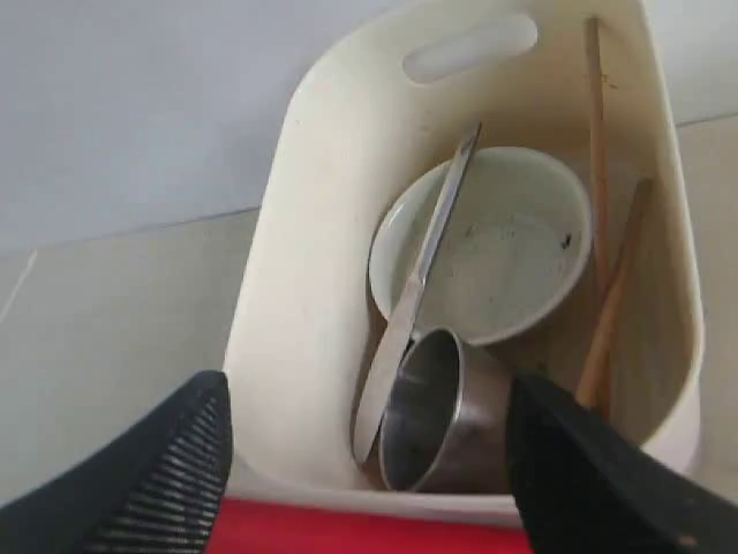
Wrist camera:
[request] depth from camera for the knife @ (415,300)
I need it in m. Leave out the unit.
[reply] 0.332
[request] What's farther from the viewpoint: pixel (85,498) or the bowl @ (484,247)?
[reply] bowl @ (484,247)
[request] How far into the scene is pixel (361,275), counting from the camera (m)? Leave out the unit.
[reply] 0.343
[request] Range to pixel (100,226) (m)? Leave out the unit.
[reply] 0.607
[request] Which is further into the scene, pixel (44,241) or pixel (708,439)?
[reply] pixel (44,241)
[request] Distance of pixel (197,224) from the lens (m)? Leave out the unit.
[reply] 0.543
